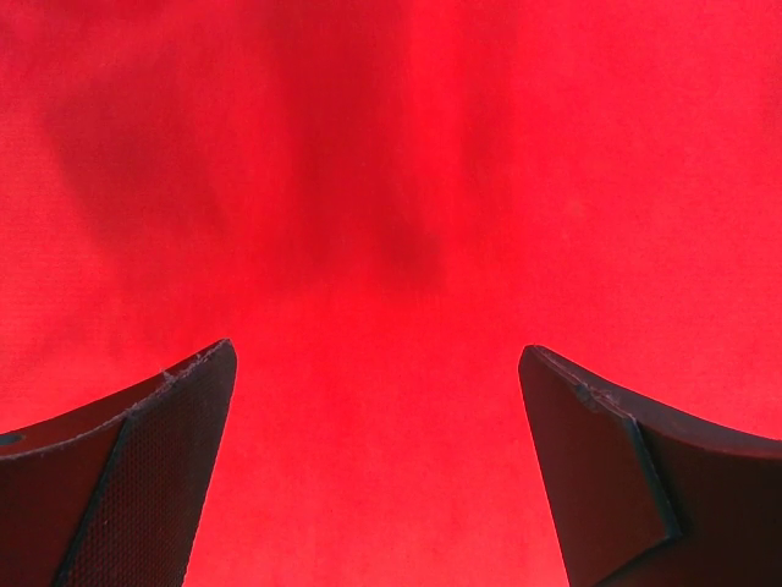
Operator: How far is the red cloth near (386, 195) from my fingertips?
Robot: Around 6.2 cm.
